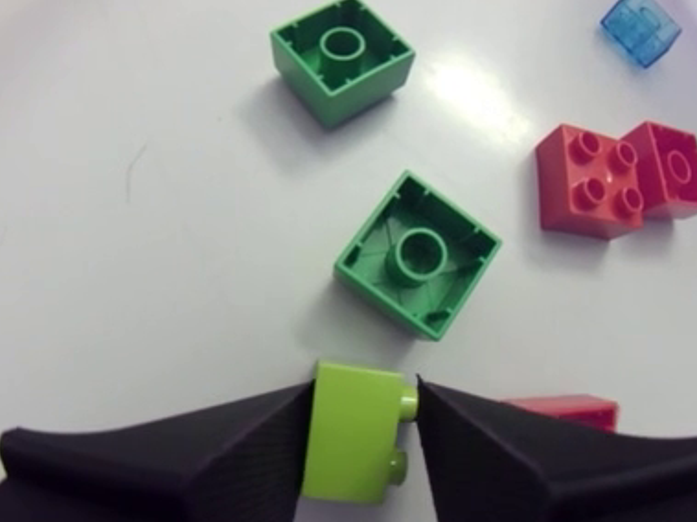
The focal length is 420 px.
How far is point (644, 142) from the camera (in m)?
0.120
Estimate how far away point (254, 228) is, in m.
0.121
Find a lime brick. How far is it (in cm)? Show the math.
Location: (354, 440)
Edge pixels: (309, 429), (395, 439)
Apparent size = sqrt((395 - 309)^2 + (439 - 429)^2) = 87 px
Physical size ≈ 2.0 cm
Depth = focal length * physical size / apparent size = 420 * 2.0 / 87 = 9.7 cm
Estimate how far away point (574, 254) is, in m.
0.131
